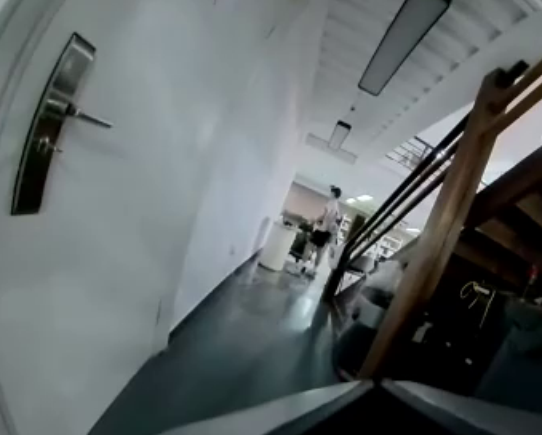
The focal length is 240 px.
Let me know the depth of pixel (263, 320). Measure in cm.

The distance from the camera to pixel (263, 320) is 213.9 centimetres.

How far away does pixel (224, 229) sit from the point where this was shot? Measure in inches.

The camera sees pixel (224, 229) at a depth of 80.2 inches.

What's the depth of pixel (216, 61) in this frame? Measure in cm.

Pixel (216, 61) sits 92.5 centimetres from the camera.

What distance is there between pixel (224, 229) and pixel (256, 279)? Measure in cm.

Going straight from pixel (224, 229) to pixel (256, 279) covers 139.0 centimetres.

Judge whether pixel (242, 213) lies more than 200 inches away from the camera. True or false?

false

